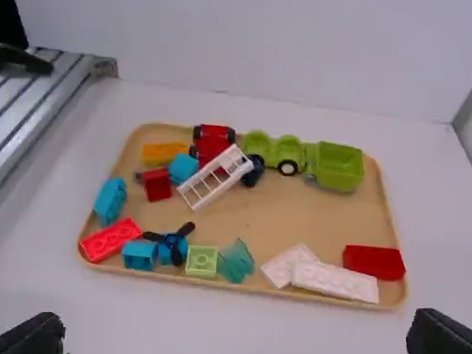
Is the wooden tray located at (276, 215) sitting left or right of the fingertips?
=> right
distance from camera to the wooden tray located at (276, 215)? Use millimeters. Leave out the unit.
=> 482
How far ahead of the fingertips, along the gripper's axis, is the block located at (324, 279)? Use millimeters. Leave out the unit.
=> 252
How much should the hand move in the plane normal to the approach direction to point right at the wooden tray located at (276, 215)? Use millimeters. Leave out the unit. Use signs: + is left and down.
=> [-52, 160]
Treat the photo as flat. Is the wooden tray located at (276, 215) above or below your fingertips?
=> above
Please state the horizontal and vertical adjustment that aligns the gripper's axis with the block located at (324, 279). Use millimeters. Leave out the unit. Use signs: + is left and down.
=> [-96, 183]
